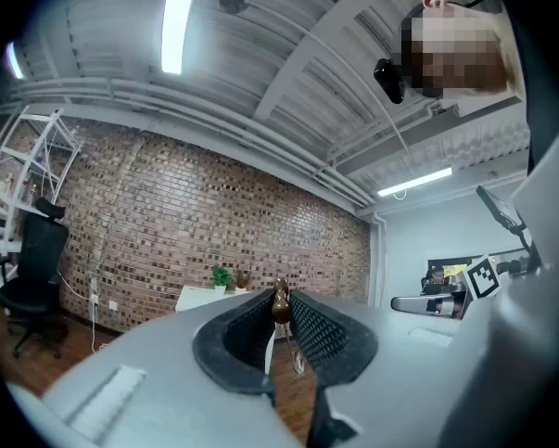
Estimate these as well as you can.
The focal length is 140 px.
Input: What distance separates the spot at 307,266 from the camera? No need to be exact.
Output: 2.06 m
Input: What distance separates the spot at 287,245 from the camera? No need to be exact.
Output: 1.94 m
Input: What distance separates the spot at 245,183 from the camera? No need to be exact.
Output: 1.76 m
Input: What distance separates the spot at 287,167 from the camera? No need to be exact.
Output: 2.18 m
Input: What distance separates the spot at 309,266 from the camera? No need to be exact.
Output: 2.07 m
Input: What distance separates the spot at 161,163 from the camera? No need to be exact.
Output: 1.24 m
